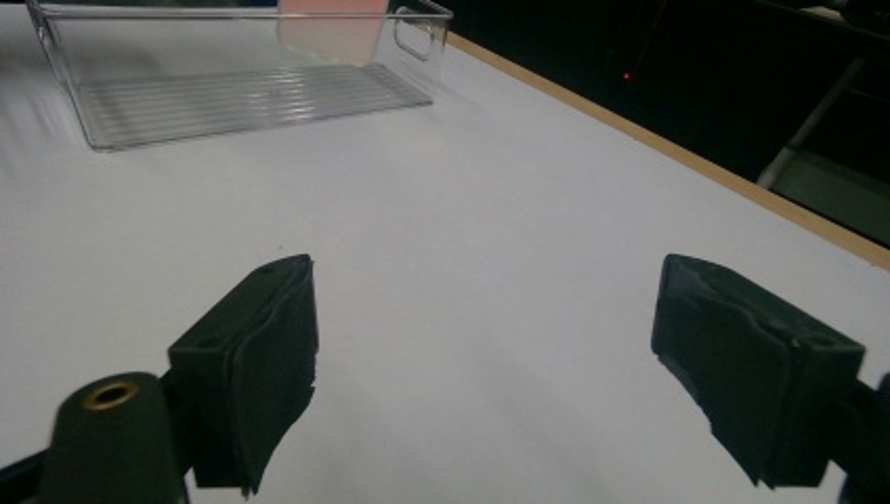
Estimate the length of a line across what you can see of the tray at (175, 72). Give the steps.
Physical size: about 25.8 cm
Edge pixels: (57, 75), (437, 75)
Size in the image = 437 - 57 = 380 px
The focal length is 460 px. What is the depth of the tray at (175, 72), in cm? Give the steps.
Distance from the camera = focal length * physical size / size in the image = 460 * 25.8 / 380 = 31.2 cm
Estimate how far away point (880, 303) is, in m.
0.289
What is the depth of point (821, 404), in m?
0.064
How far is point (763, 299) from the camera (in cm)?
7.6
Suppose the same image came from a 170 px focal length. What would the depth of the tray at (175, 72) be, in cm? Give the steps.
Distance from the camera = focal length * physical size / size in the image = 170 * 25.8 / 380 = 11.5 cm
